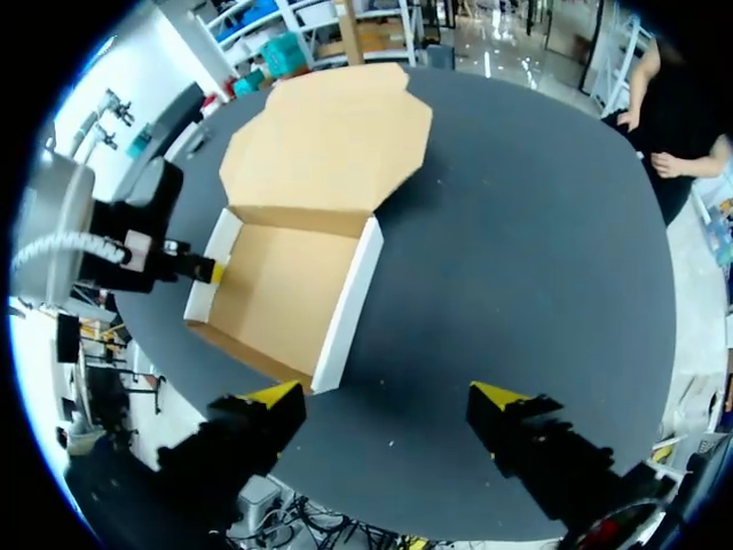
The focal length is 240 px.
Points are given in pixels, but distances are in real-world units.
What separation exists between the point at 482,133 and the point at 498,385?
0.984 feet

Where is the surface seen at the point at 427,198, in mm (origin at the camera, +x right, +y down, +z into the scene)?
(46, -98, 230)

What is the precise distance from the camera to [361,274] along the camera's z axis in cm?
19.0

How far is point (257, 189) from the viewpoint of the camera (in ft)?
0.715

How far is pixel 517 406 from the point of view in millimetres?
71

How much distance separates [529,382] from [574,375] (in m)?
0.051

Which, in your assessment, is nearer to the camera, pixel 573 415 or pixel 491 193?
pixel 573 415

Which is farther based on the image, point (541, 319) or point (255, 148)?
point (255, 148)

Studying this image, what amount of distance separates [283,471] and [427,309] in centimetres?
22.2

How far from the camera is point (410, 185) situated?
0.778 ft

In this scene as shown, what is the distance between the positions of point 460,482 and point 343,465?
4.27 inches

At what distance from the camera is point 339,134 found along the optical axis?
0.188 m

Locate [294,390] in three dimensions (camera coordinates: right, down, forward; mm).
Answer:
(-40, 43, 97)

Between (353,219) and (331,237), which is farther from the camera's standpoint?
(331,237)

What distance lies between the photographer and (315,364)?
0.668ft

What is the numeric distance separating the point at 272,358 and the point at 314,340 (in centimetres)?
5.0

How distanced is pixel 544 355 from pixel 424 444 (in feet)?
0.425

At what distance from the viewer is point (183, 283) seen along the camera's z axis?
0.271m

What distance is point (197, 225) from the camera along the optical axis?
298mm

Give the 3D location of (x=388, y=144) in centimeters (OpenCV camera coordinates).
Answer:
(0.5, -12.6, 17.5)

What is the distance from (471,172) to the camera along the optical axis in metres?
0.230
